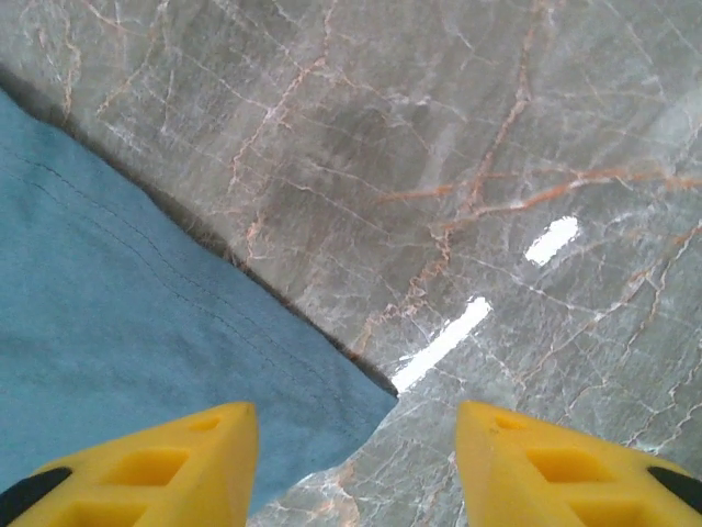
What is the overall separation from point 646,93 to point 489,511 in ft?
0.37

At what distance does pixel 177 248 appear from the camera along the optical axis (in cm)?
13.4

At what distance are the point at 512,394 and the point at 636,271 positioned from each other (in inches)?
2.15

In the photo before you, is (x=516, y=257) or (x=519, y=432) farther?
(x=516, y=257)

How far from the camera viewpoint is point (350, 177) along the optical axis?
0.415 ft

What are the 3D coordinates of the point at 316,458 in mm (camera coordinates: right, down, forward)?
(-14, 70, 151)

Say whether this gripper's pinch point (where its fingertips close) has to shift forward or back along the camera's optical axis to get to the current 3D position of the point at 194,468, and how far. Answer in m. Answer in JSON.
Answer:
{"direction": "back", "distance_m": 0.029}

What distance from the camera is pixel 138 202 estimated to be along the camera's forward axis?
130 millimetres

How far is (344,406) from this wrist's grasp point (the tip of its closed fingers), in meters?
0.05

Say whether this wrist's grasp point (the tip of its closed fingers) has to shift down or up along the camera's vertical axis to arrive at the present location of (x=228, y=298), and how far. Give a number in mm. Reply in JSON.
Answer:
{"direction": "up", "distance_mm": 23}

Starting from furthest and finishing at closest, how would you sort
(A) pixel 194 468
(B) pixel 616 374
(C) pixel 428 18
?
1. (B) pixel 616 374
2. (C) pixel 428 18
3. (A) pixel 194 468

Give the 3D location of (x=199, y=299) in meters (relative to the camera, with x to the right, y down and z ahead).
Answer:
(-0.051, 0.013, 0.138)

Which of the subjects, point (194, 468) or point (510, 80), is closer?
point (194, 468)

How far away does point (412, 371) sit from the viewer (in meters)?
0.14

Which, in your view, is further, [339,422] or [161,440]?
[339,422]

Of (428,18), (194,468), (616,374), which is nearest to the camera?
(194,468)

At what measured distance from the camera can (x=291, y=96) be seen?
121mm

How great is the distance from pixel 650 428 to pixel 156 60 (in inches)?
7.67

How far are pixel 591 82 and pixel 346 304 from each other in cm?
9.5

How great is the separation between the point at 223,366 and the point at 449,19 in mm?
126

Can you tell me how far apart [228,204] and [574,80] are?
0.10 meters

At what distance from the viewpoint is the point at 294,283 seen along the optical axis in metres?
0.14

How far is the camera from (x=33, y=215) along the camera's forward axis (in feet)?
0.44

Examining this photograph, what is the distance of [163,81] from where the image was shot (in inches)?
4.79

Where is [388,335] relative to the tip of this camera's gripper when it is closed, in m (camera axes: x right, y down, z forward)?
(0.010, -0.011, 0.046)

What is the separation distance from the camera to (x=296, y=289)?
13.7cm

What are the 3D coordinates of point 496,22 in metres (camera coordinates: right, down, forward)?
(0.038, -0.063, 0.114)
